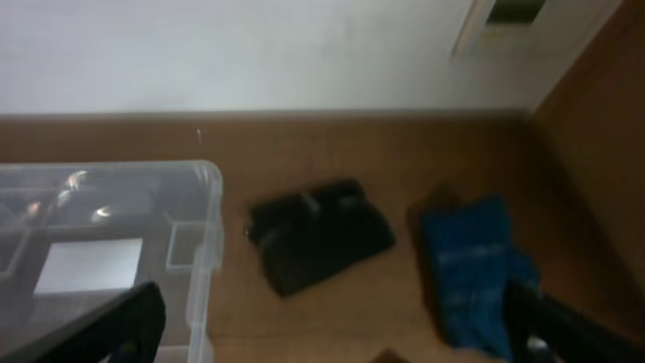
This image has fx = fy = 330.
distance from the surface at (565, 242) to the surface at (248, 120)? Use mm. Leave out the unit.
606

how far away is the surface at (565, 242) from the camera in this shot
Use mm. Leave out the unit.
536

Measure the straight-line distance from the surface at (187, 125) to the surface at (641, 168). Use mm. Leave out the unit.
771

